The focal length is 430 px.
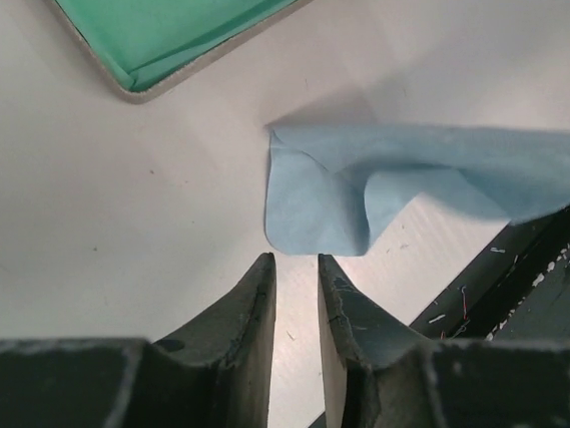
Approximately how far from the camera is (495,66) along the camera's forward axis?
257 millimetres

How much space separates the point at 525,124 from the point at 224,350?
0.263m

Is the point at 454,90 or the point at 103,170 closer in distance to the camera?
the point at 103,170

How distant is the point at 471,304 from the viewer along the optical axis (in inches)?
10.28

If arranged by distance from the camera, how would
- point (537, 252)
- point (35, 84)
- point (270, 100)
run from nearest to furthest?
point (35, 84), point (270, 100), point (537, 252)

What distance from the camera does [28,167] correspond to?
165 mm

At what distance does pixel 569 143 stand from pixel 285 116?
4.64 inches

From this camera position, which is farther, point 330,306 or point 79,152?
point 79,152

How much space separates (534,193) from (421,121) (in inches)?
3.10

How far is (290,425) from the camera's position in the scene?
19.7 centimetres

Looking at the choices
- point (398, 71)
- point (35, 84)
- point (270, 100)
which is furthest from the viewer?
point (398, 71)

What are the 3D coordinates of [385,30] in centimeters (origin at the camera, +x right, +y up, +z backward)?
(5.4, 9.8, -22.8)

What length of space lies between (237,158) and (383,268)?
9.2 centimetres

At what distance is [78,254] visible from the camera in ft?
0.556

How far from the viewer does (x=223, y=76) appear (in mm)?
194

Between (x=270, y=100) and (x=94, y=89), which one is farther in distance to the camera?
(x=270, y=100)

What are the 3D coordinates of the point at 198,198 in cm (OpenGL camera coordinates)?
(-3.7, 0.6, -18.8)

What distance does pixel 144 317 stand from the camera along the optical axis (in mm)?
177

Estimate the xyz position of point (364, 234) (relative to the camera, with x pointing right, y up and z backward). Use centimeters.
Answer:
(4.0, -1.0, -21.7)

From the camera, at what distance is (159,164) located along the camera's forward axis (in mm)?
182

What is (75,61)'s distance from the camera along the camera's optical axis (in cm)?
17.3

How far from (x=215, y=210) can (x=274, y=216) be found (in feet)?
0.090

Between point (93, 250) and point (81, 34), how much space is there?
0.081 metres
